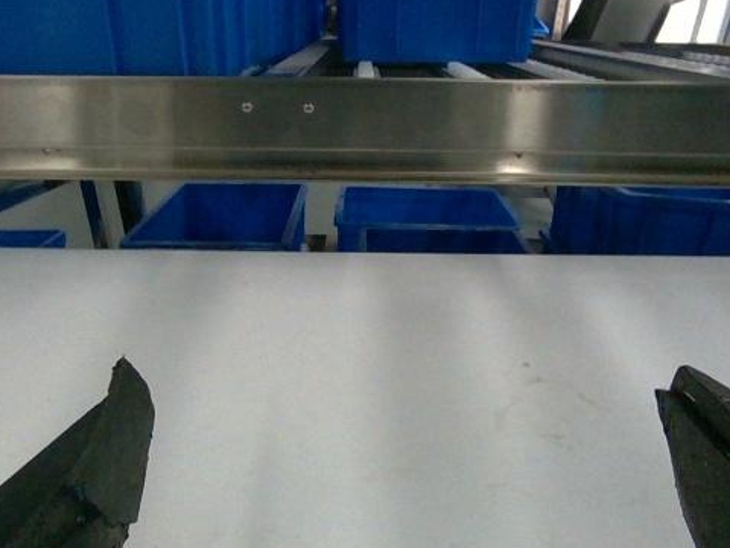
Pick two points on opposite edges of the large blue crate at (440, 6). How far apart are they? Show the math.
Real span ≈ 30.7 cm
Endpoints: (339, 6), (536, 6)
Span in the image = 536 − 339 = 197 px
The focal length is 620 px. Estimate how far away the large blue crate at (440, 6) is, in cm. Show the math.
Distance from the camera = focal length × real span ÷ span in the image = 620 × 30.7 ÷ 197 = 96.6 cm
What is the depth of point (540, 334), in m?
0.533
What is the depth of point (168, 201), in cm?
139.3
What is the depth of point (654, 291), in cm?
59.9
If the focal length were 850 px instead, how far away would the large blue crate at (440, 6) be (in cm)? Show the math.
Distance from the camera = focal length × real span ÷ span in the image = 850 × 30.7 ÷ 197 = 132.5 cm
